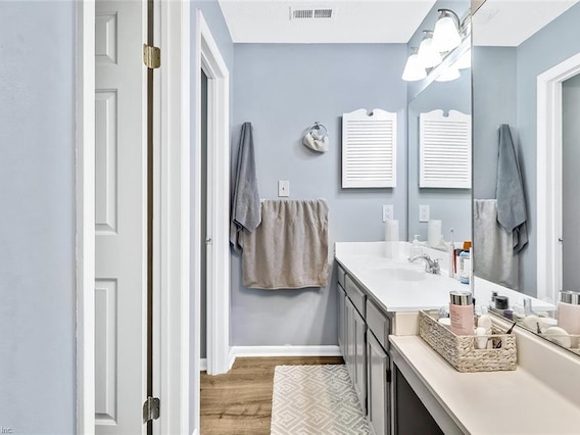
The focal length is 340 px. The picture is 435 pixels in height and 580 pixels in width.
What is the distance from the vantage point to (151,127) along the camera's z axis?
4.91 feet

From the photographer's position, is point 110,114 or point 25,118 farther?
point 110,114

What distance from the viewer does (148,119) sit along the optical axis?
150 centimetres

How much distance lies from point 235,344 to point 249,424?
91 cm

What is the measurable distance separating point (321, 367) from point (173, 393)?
1310 millimetres

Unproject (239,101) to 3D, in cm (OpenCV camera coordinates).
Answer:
(-39, -91, 270)

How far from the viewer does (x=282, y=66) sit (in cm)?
269

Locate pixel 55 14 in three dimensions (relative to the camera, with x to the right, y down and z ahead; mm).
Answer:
(-476, -413, 713)

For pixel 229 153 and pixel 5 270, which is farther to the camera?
pixel 229 153

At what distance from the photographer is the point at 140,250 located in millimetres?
1408

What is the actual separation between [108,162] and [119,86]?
0.31 metres

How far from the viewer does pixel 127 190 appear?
1.40 meters

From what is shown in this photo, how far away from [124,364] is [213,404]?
2.77 feet

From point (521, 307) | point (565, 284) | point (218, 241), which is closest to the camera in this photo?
point (565, 284)

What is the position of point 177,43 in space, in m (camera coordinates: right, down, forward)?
(-0.48, -0.74, 1.47)

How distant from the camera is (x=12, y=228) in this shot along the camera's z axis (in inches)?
24.5

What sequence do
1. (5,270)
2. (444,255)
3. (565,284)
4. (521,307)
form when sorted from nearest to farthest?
(5,270), (565,284), (521,307), (444,255)

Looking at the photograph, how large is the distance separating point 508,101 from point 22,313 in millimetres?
1478

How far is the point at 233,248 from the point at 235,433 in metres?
1.25

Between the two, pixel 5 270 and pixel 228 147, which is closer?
pixel 5 270

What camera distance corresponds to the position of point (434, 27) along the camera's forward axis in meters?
2.13

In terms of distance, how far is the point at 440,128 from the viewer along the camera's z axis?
2.06 meters

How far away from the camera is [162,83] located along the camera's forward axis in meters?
1.46
